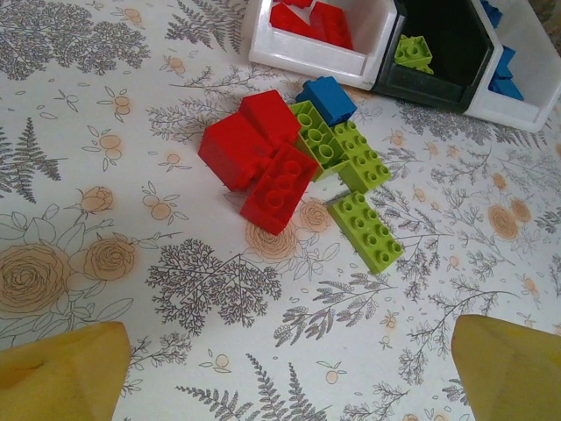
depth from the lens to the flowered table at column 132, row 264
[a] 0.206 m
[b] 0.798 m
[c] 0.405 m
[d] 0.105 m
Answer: a
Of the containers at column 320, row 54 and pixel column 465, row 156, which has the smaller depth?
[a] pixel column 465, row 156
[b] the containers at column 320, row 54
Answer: b
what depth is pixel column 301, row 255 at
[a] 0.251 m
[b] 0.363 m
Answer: a
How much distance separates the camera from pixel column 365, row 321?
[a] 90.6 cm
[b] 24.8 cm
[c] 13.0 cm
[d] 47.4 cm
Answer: b
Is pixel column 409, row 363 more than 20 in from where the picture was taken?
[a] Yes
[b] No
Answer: b
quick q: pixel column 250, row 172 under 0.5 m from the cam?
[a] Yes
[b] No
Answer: a
